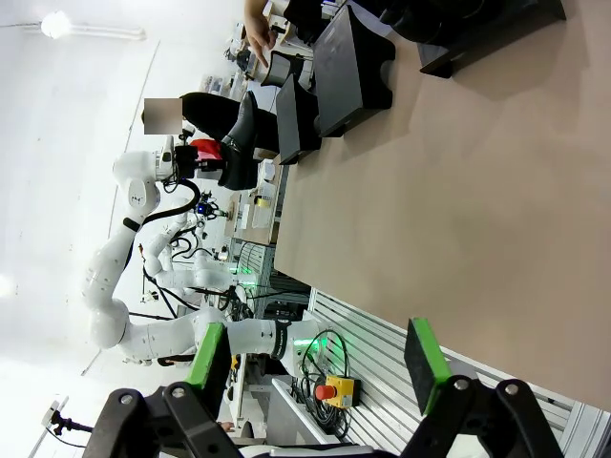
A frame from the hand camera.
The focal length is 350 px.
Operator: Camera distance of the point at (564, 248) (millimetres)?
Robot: 261 millimetres.
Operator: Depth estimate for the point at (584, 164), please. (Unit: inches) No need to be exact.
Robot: 10 inches.
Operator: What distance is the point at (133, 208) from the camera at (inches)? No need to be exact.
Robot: 33 inches.
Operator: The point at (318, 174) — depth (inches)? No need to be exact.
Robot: 38 inches.
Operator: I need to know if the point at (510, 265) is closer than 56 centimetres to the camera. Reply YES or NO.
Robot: YES.
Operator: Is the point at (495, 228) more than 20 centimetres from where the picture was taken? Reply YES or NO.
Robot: YES.
